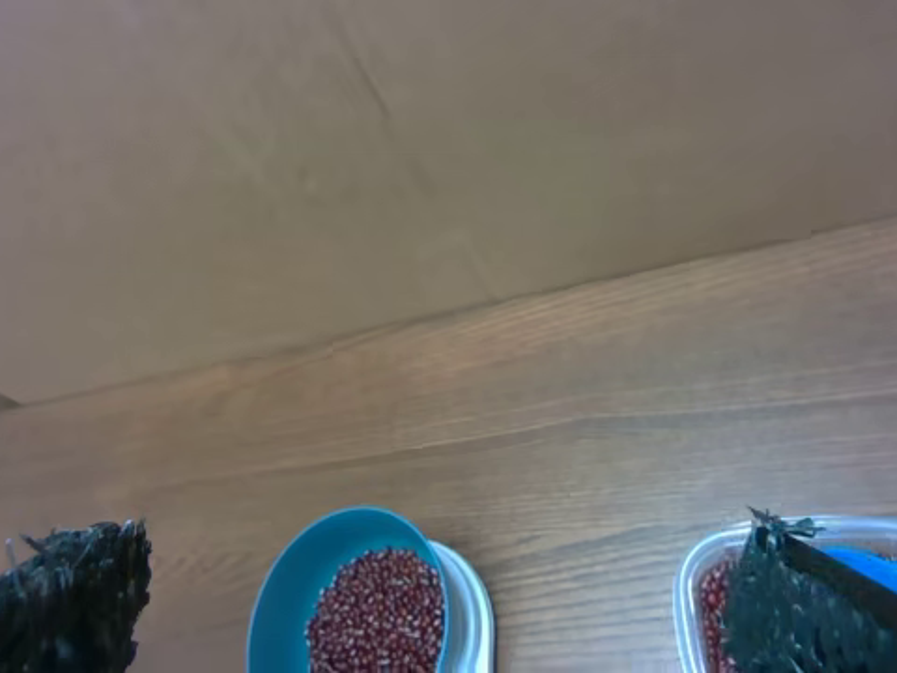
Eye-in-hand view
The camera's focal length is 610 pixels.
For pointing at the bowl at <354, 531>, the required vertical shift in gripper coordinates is down.
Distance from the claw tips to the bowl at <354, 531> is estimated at 425 mm.
